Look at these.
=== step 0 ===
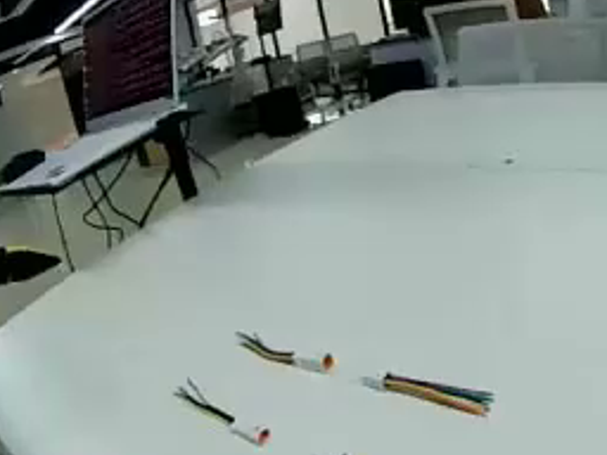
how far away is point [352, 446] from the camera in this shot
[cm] 25cm
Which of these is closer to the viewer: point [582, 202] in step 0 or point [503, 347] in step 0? point [503, 347] in step 0
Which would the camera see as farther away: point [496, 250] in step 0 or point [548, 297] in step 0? point [496, 250] in step 0
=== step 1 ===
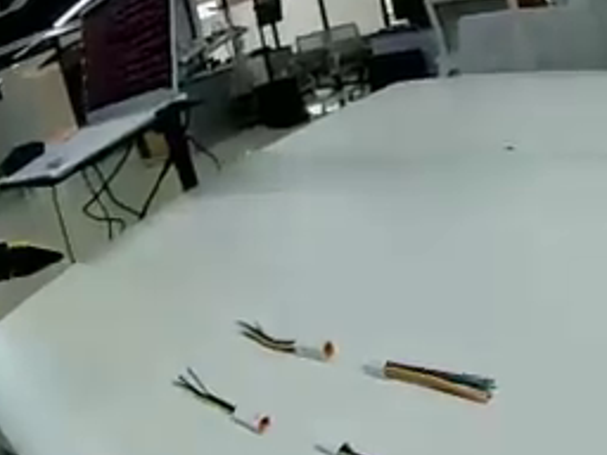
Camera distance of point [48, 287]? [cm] 62cm
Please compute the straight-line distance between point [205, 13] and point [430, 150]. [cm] 582cm
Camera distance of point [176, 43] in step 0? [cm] 74cm
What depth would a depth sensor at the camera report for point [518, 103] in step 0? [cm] 89cm
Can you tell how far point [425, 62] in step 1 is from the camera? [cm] 407cm
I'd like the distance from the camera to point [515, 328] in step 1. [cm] 29cm
